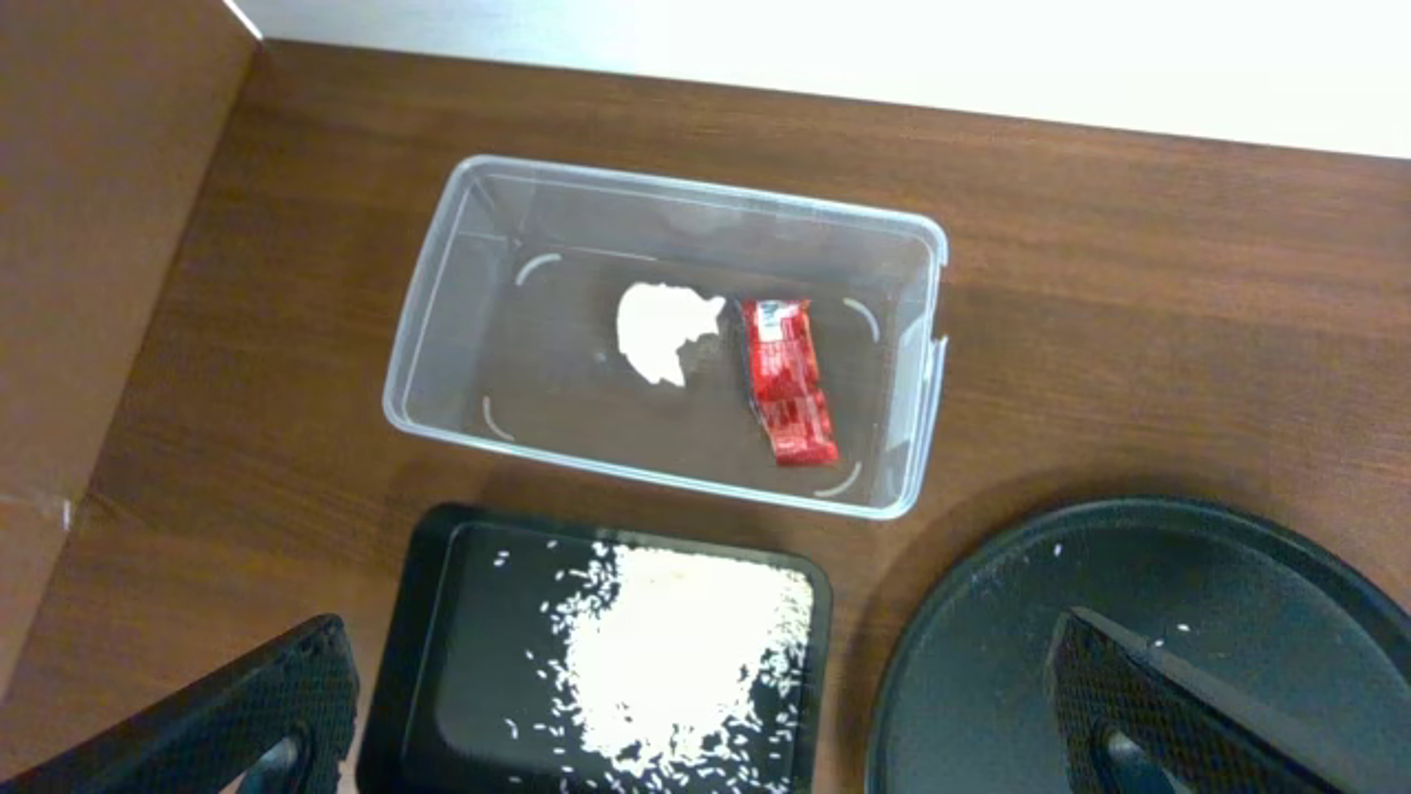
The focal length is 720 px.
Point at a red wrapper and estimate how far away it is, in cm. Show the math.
Pixel: (785, 395)
Edge pixels: (769, 300), (802, 464)
Apparent size = √((802 - 769)² + (464 - 300)²) = 167 px
Real size ≈ 11.7 cm
Depth = focal length · real size / apparent size = 720 · 11.7 / 167 = 50.4 cm
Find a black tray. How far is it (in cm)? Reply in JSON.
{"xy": [457, 680], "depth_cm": 47.0}
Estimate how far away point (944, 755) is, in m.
0.444
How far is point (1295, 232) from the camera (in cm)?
52.4
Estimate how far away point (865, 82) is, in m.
0.559
